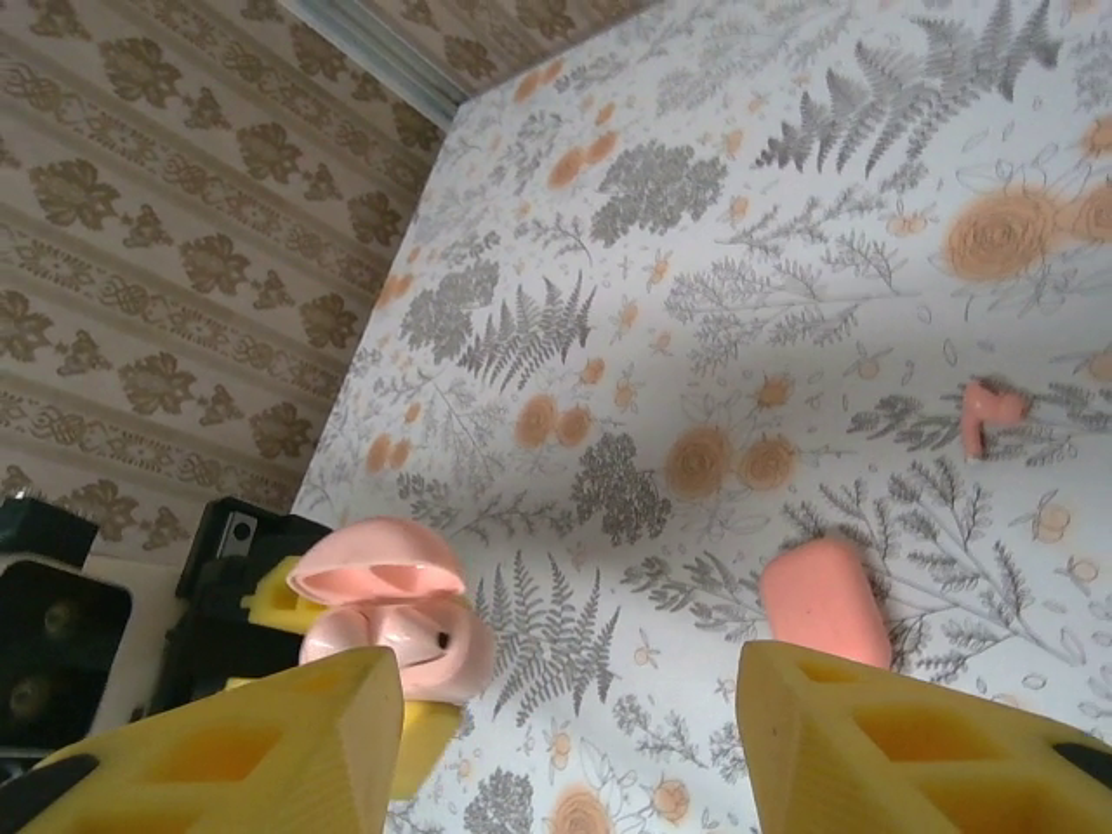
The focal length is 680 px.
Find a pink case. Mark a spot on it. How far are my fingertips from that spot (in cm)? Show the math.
Where the fingertips would meet: at (569, 675), depth: about 9.3 cm
Pink case: at (817, 595), depth: about 27.0 cm
Forward = object depth - fingertip depth = 27.0 - 9.3 = 17.7 cm
Right of the fingertips: about 10.1 cm
Down from the fingertips: about 3.6 cm
Straight-line distance = sqrt(forward^2 + right^2 + down^2) = sqrt(17.7^2 + 10.1^2 + 3.6^2) = 20.7 cm
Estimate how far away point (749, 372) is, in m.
0.36
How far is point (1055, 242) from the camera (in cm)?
27.6
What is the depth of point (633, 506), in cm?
38.5
